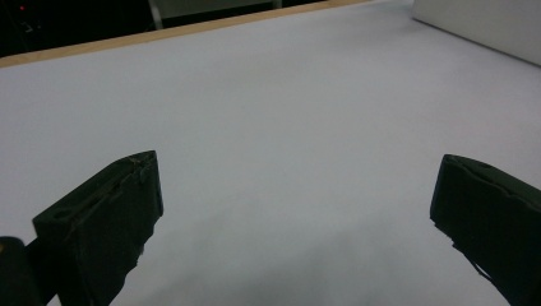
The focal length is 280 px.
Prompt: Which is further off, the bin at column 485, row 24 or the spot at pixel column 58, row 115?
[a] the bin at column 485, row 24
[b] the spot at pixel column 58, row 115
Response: [a] the bin at column 485, row 24

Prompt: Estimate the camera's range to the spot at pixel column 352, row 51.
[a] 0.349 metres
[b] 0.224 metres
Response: [a] 0.349 metres

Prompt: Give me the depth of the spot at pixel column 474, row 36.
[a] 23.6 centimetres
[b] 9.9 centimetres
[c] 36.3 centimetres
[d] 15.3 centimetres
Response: [c] 36.3 centimetres

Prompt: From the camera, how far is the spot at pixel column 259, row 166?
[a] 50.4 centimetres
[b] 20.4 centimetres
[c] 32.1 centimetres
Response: [b] 20.4 centimetres

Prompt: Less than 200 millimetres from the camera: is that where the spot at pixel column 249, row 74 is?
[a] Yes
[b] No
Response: [b] No

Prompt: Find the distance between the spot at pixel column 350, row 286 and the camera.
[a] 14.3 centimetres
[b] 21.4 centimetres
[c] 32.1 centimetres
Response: [a] 14.3 centimetres

